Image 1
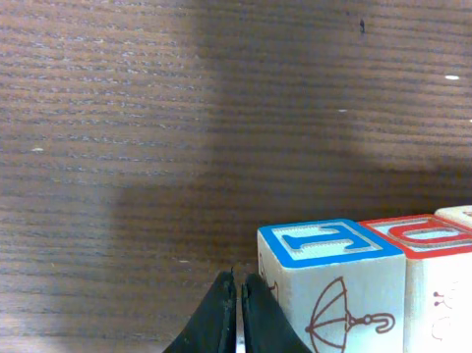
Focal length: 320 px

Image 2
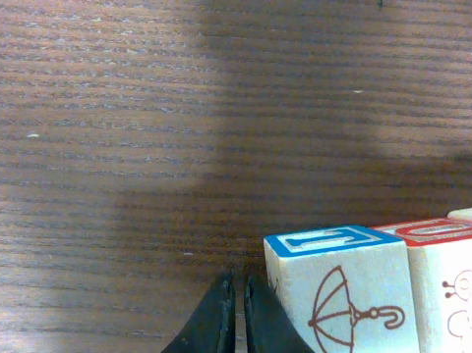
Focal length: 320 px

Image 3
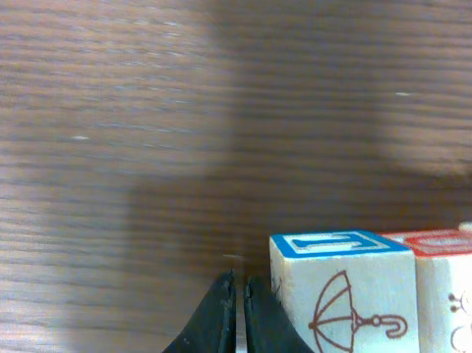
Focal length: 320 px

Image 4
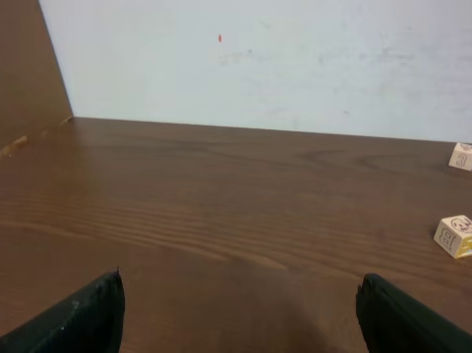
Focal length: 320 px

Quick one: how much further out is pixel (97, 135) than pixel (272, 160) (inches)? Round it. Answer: ~4 in.
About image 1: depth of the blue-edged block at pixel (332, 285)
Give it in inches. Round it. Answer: ~3 in.
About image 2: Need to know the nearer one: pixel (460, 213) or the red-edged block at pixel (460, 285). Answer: The red-edged block at pixel (460, 285).
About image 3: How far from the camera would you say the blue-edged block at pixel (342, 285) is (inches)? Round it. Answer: ~3 in.
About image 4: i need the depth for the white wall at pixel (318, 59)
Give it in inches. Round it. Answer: ~21 in.
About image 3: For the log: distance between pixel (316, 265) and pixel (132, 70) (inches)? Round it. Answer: ~3 in.
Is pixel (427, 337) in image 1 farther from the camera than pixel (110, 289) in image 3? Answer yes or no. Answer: No.
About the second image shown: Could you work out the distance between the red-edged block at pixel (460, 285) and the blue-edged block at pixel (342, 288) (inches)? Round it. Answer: ~1 in.
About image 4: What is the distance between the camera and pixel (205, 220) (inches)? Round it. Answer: ~15 in.
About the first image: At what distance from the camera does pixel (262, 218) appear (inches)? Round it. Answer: ~4 in.
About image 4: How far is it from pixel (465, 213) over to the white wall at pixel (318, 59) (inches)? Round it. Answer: ~13 in.
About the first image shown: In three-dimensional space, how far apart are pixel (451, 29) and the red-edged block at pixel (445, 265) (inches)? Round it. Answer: ~4 in.
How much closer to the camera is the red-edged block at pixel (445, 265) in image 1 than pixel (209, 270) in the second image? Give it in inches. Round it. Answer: 1 in.
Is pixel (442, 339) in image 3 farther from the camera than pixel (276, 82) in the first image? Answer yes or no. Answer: No.
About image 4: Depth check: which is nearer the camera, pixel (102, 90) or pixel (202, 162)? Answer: Pixel (202, 162).
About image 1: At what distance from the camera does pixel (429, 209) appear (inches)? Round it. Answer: ~4 in.
